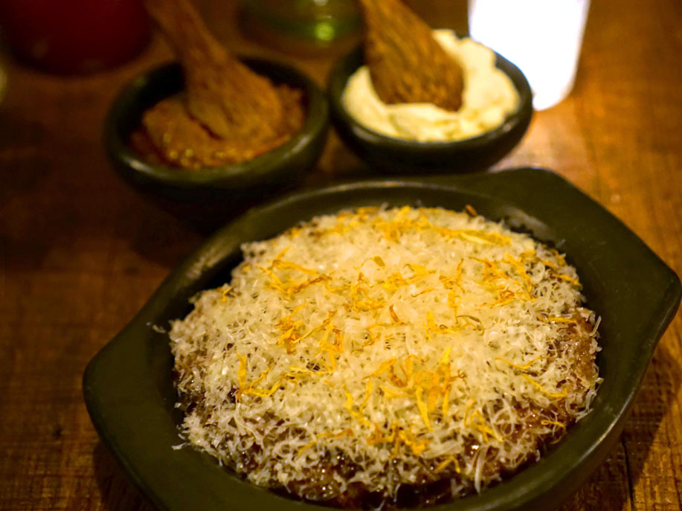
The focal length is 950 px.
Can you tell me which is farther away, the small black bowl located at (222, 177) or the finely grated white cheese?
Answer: small black bowl
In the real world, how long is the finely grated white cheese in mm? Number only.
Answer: 125
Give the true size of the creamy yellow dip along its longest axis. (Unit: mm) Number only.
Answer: 67
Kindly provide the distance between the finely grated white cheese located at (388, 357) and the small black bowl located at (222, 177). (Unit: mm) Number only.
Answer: 115
